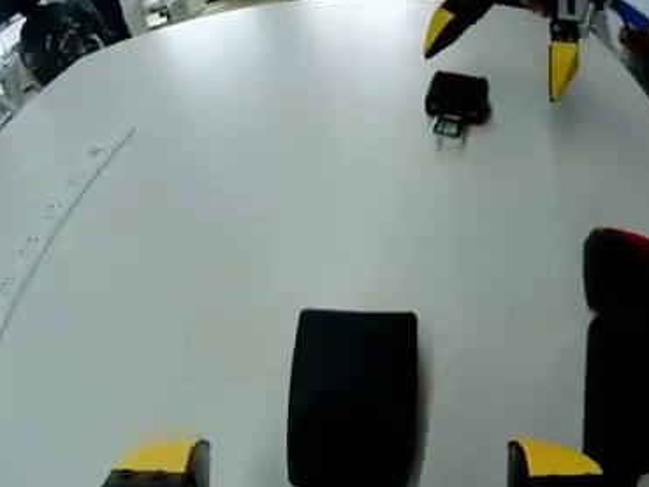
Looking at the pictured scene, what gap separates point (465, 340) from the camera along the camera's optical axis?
0.522ft

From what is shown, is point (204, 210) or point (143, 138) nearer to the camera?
point (204, 210)

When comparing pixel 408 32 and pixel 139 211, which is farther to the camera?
pixel 408 32

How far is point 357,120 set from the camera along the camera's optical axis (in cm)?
27.9

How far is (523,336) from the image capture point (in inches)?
6.06

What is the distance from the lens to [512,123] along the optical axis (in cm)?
25.5

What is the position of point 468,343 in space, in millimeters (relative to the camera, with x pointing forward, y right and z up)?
(157, 66, -46)

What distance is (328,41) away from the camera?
15.79 inches

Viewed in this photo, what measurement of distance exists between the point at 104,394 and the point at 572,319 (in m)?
0.251

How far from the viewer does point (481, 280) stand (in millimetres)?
177

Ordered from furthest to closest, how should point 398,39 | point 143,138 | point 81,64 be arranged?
point 81,64 → point 398,39 → point 143,138

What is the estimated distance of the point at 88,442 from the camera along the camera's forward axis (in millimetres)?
151

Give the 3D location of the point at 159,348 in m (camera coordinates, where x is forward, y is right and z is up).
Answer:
(0.181, -0.090, -0.055)

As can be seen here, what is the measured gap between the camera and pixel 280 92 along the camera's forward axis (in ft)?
1.078

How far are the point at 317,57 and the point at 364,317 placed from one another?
32.7 centimetres

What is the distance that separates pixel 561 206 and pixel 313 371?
0.181m

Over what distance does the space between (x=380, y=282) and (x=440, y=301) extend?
3.2 centimetres

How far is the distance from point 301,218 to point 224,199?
2.39 inches

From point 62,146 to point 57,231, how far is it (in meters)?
0.181

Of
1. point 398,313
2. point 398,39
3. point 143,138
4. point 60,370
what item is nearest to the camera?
point 398,313

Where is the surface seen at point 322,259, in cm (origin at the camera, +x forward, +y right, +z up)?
(20.0, -0.1, -0.9)

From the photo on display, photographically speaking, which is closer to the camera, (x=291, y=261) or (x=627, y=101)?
(x=291, y=261)

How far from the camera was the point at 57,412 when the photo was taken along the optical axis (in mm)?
163
